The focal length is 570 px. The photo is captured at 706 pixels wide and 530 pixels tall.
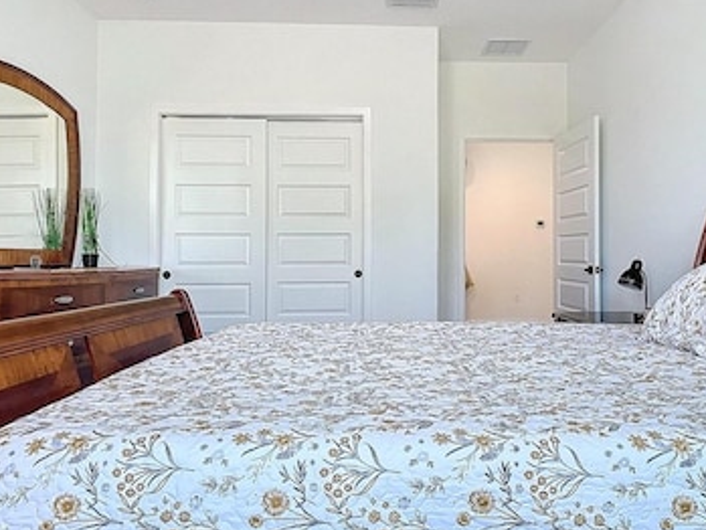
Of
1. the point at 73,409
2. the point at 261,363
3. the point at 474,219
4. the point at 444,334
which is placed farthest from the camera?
the point at 474,219

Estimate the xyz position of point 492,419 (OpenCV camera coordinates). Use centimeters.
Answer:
(24, 26, 93)

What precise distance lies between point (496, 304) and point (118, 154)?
4406 millimetres

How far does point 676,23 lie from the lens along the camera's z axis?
280 cm

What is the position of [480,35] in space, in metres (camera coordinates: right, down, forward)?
(0.98, -1.74, 4.18)

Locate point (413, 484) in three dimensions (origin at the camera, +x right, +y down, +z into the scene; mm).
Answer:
(94, 322, 842)

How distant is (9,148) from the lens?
11.1ft

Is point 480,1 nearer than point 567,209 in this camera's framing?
Yes

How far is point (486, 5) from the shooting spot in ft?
11.9

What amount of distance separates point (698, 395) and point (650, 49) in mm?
2805

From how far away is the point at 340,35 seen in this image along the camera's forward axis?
414 centimetres

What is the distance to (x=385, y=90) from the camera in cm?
414

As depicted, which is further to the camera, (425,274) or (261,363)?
(425,274)

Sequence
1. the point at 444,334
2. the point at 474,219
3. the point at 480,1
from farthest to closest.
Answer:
the point at 474,219, the point at 480,1, the point at 444,334

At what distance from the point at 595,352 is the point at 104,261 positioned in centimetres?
368

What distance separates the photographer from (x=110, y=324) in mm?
1664

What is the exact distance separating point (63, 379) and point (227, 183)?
3.06m

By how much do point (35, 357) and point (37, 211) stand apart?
8.47ft

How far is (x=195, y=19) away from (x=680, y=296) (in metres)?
3.72

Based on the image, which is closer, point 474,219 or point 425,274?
point 425,274

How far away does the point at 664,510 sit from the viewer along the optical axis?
797 mm

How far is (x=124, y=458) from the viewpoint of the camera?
2.91ft

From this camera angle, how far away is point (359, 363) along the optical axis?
4.84 feet
